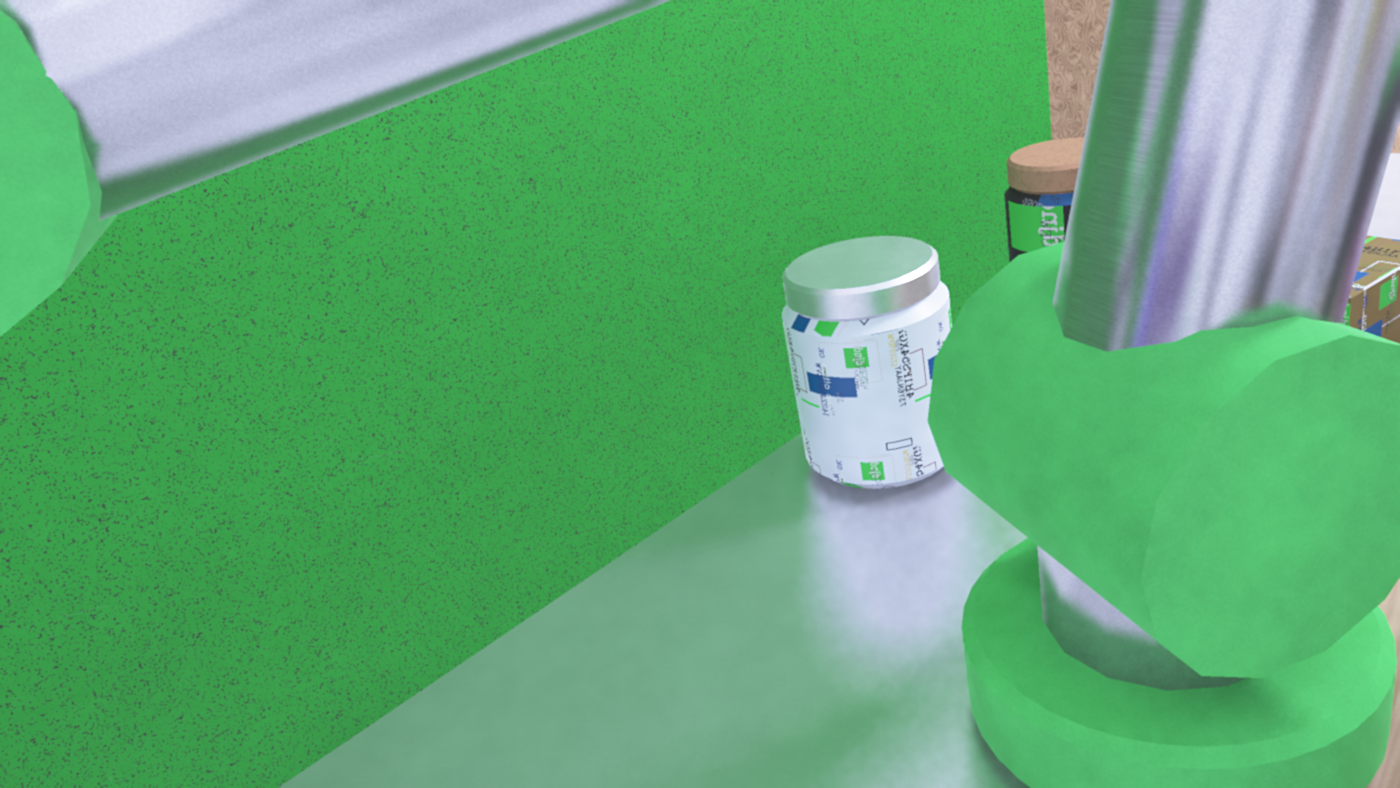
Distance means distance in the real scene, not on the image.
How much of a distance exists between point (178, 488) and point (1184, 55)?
45.0 cm

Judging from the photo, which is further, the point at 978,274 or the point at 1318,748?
the point at 978,274

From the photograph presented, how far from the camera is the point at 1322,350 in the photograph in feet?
0.82

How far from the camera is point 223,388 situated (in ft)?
1.66

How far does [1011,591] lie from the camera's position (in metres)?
0.36

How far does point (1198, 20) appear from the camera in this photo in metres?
0.25

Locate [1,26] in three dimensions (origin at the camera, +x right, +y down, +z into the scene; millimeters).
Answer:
(-151, -79, 234)

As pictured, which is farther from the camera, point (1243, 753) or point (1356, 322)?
point (1356, 322)

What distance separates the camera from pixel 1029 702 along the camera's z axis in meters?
0.32

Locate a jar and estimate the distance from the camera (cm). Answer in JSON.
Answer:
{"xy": [866, 357], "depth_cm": 46.6}

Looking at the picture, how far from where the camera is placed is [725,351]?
2.407 ft

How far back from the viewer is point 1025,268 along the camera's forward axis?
32.8cm

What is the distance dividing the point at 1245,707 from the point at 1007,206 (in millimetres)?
348

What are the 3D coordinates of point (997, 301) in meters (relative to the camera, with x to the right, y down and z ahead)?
(0.089, -0.028, 0.325)

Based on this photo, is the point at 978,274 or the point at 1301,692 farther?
the point at 978,274

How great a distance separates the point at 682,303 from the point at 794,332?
8.80 inches

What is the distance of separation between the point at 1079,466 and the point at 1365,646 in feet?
0.37

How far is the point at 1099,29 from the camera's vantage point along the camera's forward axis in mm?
3212
